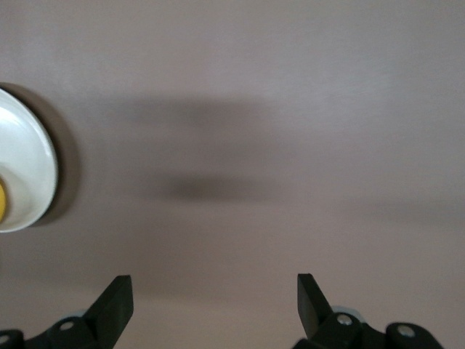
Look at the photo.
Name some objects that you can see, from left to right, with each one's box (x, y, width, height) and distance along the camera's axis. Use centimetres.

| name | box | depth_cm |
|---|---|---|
| white plate | [0, 89, 58, 144] | 36.6 |
| yellow object | [0, 180, 7, 42] | 36.8 |

